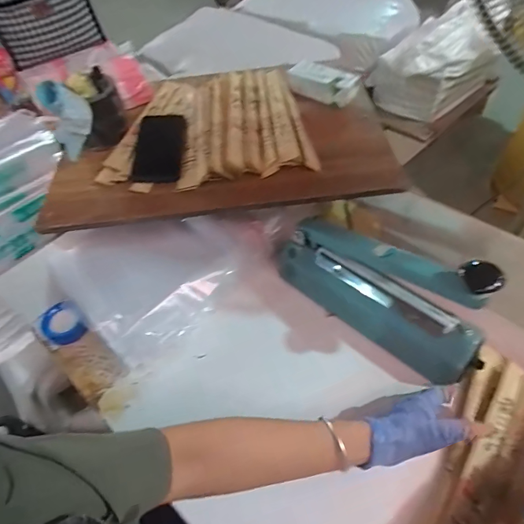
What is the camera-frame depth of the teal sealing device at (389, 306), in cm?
54.7
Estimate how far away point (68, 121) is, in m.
0.607
